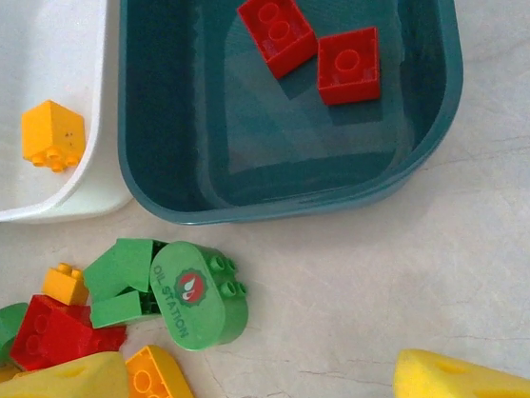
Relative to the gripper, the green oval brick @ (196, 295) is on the left.
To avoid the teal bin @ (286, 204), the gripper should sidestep left.
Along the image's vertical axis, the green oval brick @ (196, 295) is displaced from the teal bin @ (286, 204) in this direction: down.
